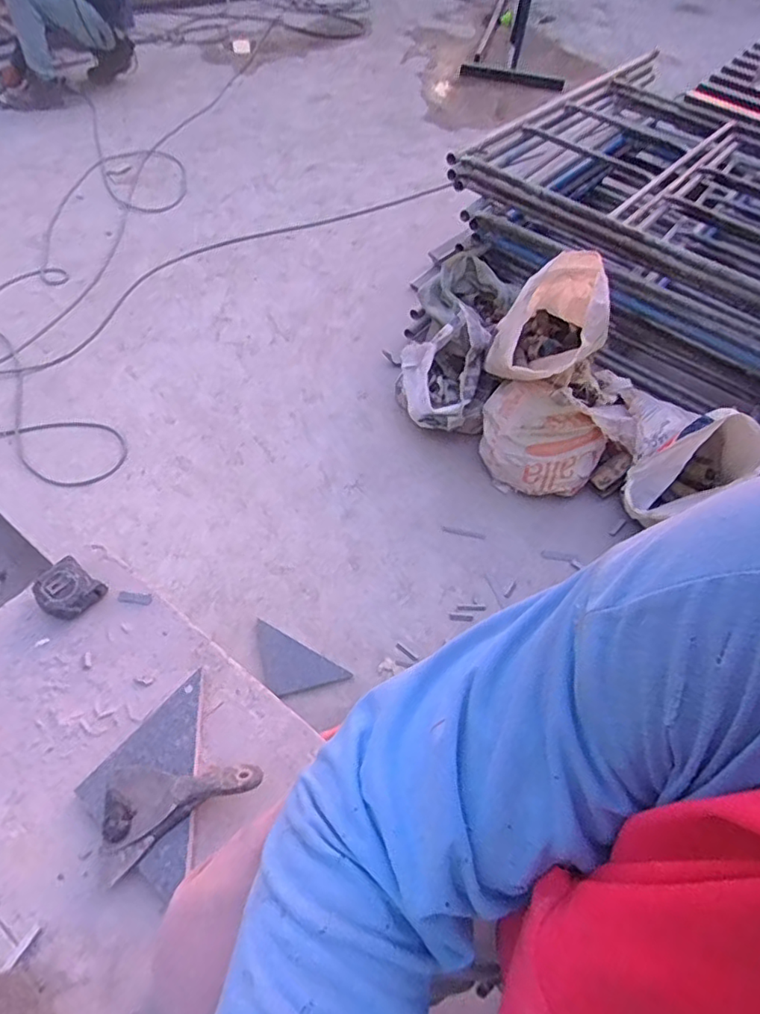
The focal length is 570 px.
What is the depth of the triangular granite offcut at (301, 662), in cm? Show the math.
Opposite edges: (255, 623), (349, 679)
Real span ≈ 27.3 cm
Span in pixels = √((349 - 255)² + (679 - 623)²) = 109 px
Depth = focal length · real span / span in pixels = 570 · 27.3 / 109 = 142.8 cm
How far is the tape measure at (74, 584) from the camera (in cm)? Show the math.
Opposite edges: (86, 571), (45, 613)
Real span ≈ 9.2 cm
Span in pixels = √((86 - 45)² + (613 - 571)²) = 59 px
Depth = focal length · real span / span in pixels = 570 · 9.2 / 59 = 88.9 cm
